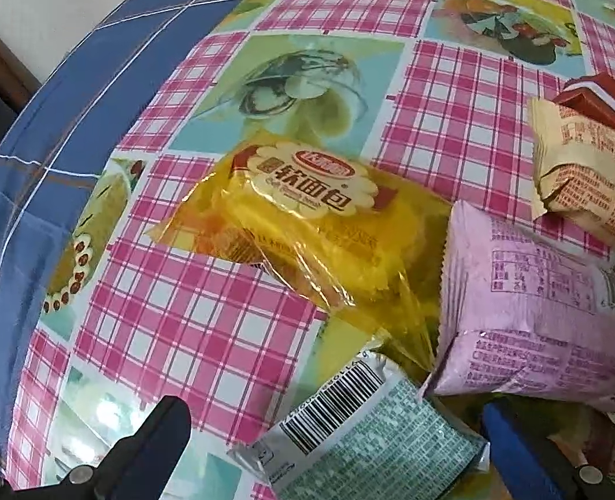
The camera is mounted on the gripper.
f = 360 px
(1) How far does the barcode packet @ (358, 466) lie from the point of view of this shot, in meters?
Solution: 0.088 meters.
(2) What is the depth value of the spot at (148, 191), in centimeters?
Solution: That's 18.8 centimeters.
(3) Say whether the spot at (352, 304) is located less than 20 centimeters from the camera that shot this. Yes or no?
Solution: yes
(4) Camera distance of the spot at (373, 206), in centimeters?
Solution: The depth is 10.5 centimeters.
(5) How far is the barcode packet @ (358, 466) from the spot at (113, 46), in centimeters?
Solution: Estimated: 44.0 centimeters.
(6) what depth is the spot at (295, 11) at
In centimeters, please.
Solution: Roughly 23.7 centimeters from the viewpoint.
